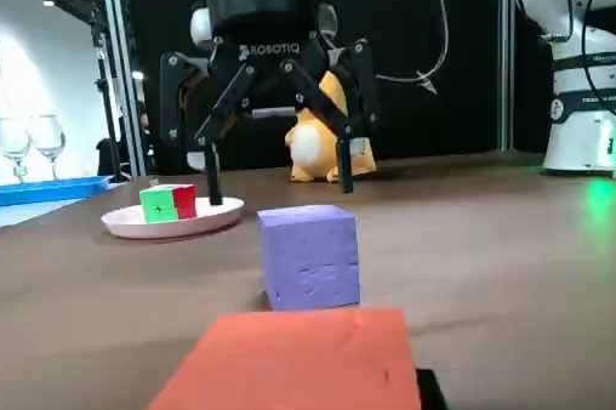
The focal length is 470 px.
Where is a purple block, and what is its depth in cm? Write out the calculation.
Location: (307, 241)
Edge pixels: (263, 261), (356, 253)
Span in pixels = sqrt((356 - 263)^2 + (261 - 253)^2) = 93 px
Real span ≈ 6.1 cm
Depth = focal length * real span / span in pixels = 470 * 6.1 / 93 = 30.8 cm
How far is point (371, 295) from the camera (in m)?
0.338
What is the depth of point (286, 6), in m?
0.371
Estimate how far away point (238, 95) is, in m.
0.397
